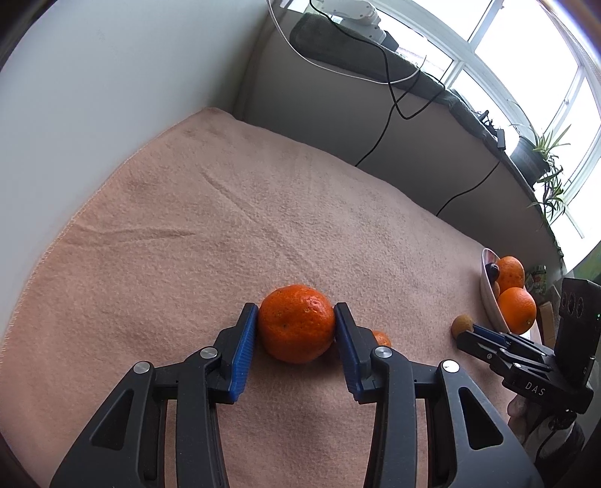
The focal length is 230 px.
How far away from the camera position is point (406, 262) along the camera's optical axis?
21.3 centimetres

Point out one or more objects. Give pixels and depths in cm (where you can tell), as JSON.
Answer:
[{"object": "mandarin", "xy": [297, 323], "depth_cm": 10.1}, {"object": "peach blanket", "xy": [233, 233], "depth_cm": 15.5}, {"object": "small orange", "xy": [381, 338]}]

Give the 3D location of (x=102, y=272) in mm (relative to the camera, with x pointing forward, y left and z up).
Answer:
(98, 112, -13)

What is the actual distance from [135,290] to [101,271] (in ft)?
0.086

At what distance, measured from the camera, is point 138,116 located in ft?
0.427

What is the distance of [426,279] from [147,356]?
0.811ft

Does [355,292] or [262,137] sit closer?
[355,292]

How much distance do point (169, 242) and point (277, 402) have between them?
11.4cm

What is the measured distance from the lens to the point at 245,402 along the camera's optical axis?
0.094 meters

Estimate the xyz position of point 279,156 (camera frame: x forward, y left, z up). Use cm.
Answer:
(23.9, 1.8, 10.3)

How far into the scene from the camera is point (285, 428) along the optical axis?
9.2cm

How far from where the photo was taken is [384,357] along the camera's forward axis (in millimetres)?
73

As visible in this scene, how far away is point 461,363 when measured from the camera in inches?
6.40

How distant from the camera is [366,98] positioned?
329mm

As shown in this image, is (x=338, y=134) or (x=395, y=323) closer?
(x=395, y=323)

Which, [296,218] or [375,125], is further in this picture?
[375,125]

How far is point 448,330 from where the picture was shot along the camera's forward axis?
183 millimetres

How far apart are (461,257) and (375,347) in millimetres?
298
